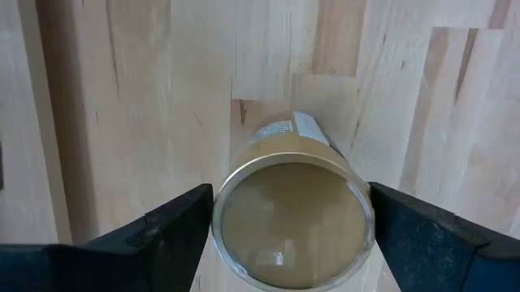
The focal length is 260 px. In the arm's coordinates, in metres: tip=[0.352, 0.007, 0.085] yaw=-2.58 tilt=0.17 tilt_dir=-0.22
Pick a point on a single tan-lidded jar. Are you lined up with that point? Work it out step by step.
Single tan-lidded jar: at (290, 212)
Going straight down, the gripper lands at: (286, 193)
Gap right in the image ≈ 0.002 m
Gap up in the image ≈ -0.001 m
Image right, in the arm's axes = (cos(yaw), sin(yaw)) = (cos(-2.58), sin(-2.58)) = (-0.846, -0.533)
Image up, in the arm's axes = (-sin(yaw), cos(yaw)) = (0.533, -0.846)
Move = gap right * image right + gap up * image up = 0.002 * (-0.846, -0.533) + (-0.001) * (0.533, -0.846) = (-0.002, 0.000) m
Goal = tip + move = (0.352, 0.007) + (-0.002, 0.000) = (0.350, 0.007) m
Distance to move = sqrt((-0.002)^2 + 0.000^2) = 0.002 m
Lined up (within 0.02 m)? 0.002 < 0.02, so yes
